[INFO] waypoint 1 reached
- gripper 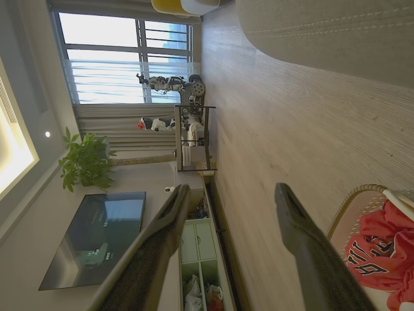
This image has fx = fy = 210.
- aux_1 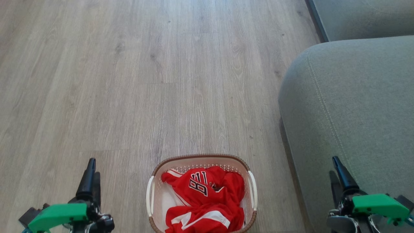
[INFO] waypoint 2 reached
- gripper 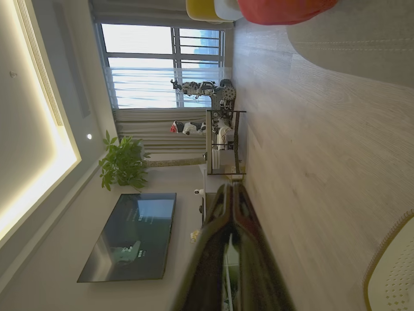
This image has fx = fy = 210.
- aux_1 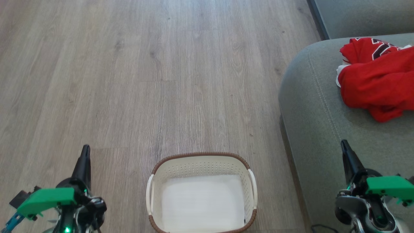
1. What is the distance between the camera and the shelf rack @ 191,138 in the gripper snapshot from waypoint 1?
3.11 m from the camera.
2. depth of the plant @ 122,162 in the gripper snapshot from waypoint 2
3.59 m from the camera.
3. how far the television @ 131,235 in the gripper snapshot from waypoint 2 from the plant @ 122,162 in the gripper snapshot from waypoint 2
It comes to 1.40 m.
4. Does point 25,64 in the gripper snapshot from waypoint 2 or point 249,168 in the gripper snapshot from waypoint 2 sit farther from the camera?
Point 25,64 in the gripper snapshot from waypoint 2 is deeper.
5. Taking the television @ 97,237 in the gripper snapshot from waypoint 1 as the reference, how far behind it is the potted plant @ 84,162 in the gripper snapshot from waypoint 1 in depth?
I'd say 0.96 m.
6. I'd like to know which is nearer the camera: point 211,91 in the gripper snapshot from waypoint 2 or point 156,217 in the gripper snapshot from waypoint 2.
It looks like point 156,217 in the gripper snapshot from waypoint 2 is nearer.
